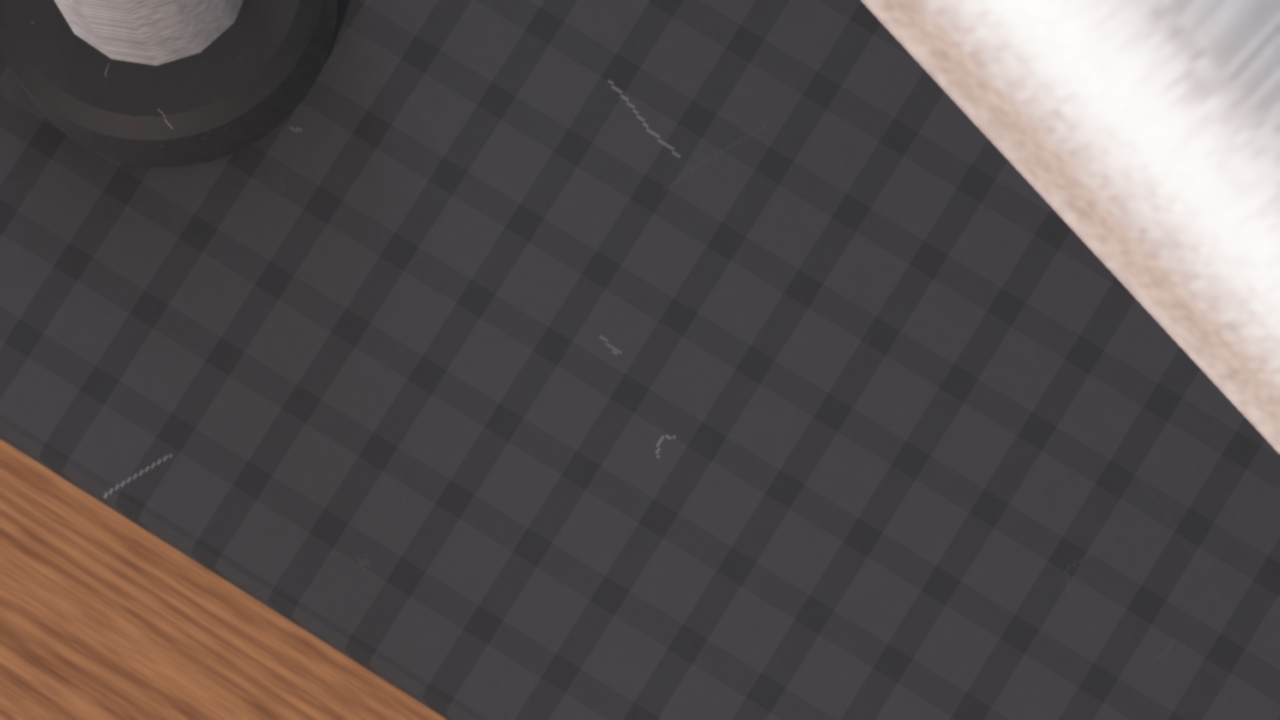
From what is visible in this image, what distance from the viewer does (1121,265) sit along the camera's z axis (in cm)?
45.6

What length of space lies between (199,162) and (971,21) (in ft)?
1.891

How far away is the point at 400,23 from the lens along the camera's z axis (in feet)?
3.314

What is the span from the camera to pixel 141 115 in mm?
972

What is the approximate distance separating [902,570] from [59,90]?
19.5 cm

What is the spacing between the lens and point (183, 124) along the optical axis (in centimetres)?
97.4

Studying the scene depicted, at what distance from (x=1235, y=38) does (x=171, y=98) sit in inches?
21.91

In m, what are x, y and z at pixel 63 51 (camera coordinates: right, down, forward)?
(-0.115, -0.062, 0.975)

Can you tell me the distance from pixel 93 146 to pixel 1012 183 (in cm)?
18.8

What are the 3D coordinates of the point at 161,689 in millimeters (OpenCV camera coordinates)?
(-158, 108, 1609)

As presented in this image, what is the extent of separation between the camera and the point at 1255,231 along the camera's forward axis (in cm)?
44.4

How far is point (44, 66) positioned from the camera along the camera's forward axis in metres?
0.974

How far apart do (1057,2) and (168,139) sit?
0.558 meters

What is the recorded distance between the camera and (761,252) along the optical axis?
1.001 m

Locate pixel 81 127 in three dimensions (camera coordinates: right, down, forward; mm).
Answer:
(-112, -47, 978)

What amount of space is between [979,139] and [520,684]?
0.146 metres

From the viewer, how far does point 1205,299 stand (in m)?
0.451

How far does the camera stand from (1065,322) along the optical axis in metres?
0.997
